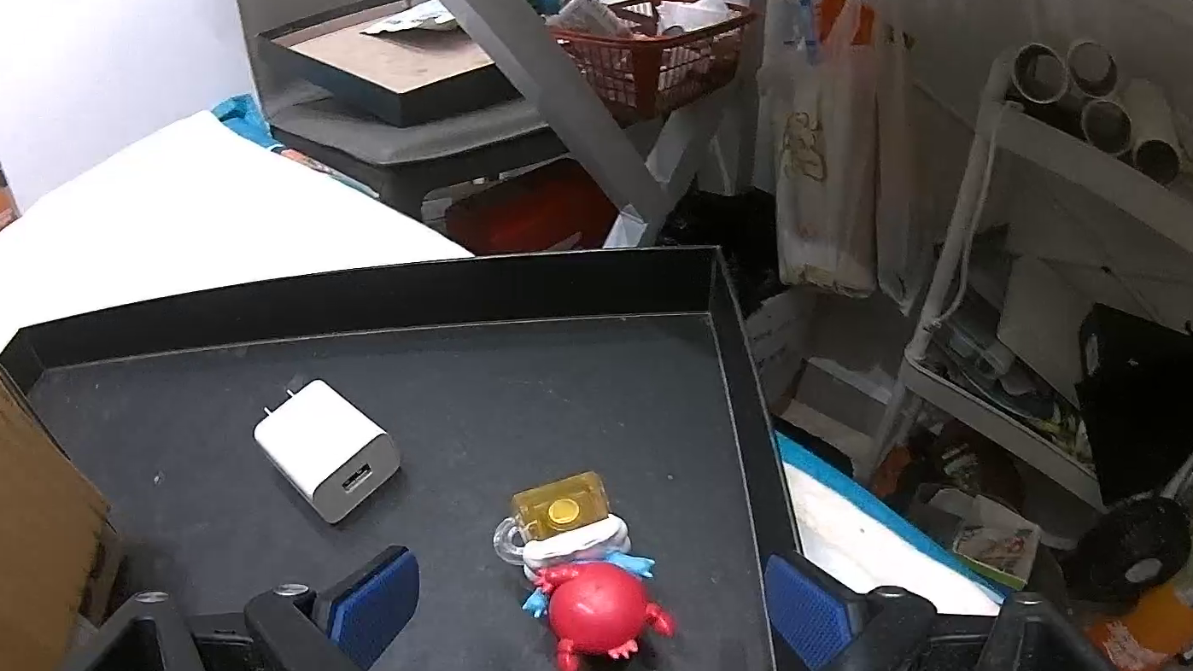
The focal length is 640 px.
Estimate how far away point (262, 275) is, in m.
0.32
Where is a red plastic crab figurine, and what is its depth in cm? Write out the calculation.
Pixel: (602, 608)
Opposite edges: (550, 625), (646, 593)
Apparent span = sqrt((646 - 550)^2 + (625 - 593)^2) = 101 px
Real span ≈ 2.6 cm
Depth = focal length * real span / apparent span = 640 * 2.6 / 101 = 16.5 cm
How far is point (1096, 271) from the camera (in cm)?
46.9
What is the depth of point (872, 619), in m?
0.09
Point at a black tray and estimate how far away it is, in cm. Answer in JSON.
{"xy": [507, 373], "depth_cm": 25.1}
